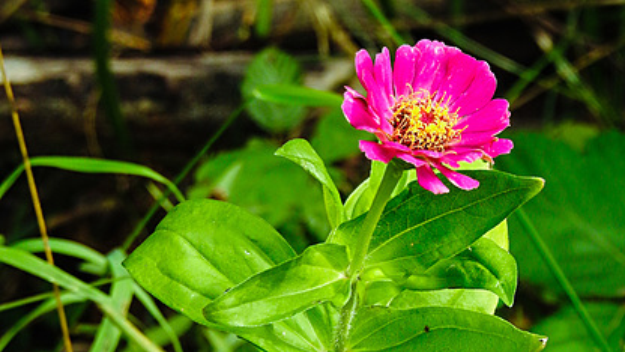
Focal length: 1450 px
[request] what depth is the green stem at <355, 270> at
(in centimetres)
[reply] Approx. 46.2 centimeters
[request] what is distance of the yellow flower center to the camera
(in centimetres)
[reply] Approx. 46.8 centimeters
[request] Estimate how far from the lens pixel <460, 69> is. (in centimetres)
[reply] Approx. 48.4 centimeters
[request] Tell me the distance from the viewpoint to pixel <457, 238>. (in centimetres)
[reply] Approx. 45.2 centimeters
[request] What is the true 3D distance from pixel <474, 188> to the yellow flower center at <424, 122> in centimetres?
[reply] Approx. 3.4 centimeters
